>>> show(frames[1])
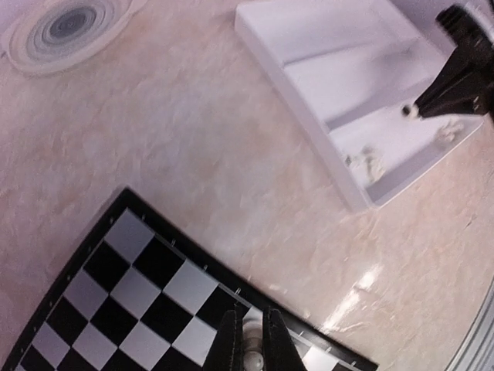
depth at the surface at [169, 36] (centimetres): 28.5
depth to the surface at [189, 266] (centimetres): 20.3
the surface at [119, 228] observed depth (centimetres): 20.3
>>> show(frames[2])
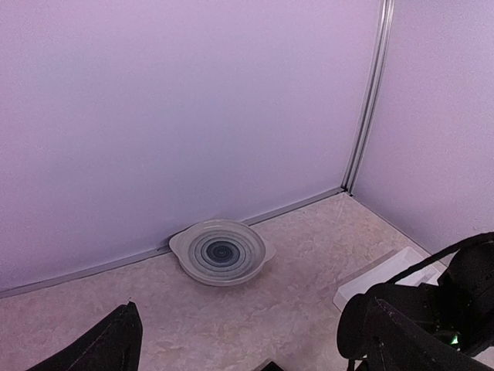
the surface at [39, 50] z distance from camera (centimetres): 28.3
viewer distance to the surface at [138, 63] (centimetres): 38.4
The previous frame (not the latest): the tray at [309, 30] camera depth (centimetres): 31.8
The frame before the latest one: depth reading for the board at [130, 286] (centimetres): 19.1
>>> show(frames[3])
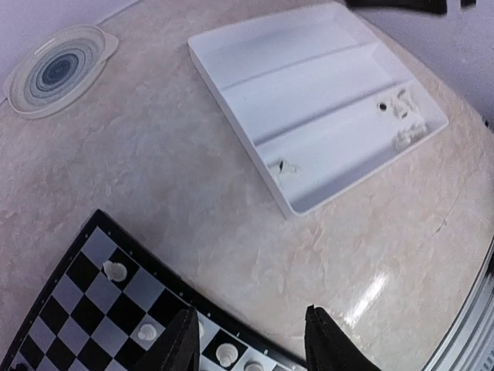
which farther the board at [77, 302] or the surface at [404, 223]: surface at [404, 223]
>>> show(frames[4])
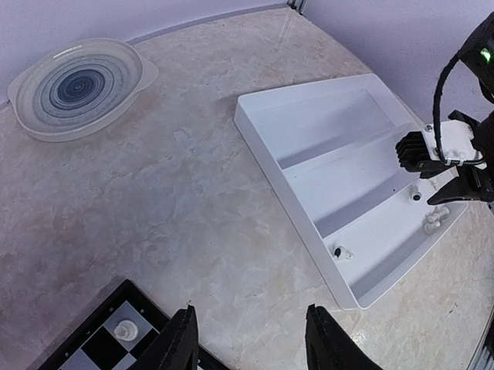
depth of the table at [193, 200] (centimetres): 27.5
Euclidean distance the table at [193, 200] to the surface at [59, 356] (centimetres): 20.3
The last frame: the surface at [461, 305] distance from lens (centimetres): 27.9
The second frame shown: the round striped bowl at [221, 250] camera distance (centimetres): 56.9
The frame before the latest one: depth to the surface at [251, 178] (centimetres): 29.3
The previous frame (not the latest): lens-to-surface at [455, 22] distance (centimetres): 33.0
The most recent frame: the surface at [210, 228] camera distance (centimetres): 26.6
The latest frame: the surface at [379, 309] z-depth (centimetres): 26.0
